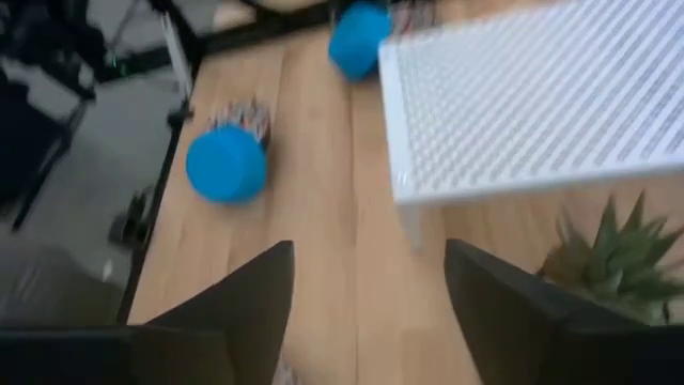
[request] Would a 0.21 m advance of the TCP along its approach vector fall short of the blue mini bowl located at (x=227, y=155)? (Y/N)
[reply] Y
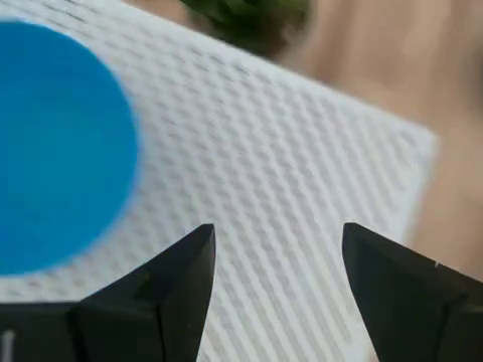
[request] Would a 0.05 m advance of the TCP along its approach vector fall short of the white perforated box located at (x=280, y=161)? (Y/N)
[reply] Y
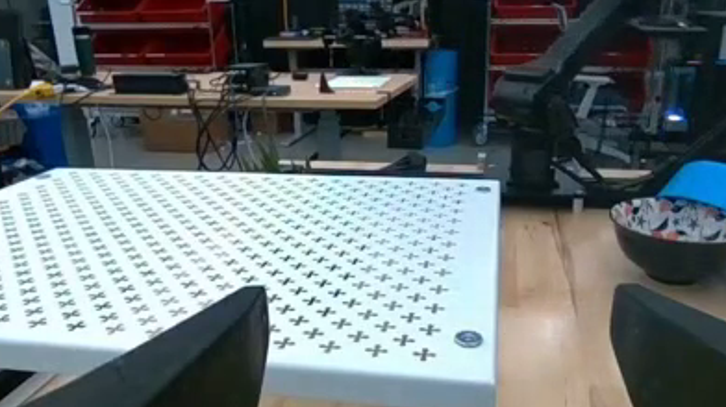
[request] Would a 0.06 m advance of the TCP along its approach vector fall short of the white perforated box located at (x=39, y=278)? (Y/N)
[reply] Y
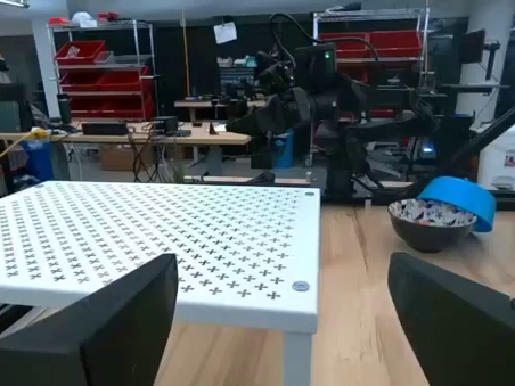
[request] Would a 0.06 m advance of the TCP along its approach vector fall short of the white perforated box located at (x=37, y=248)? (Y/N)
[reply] Y
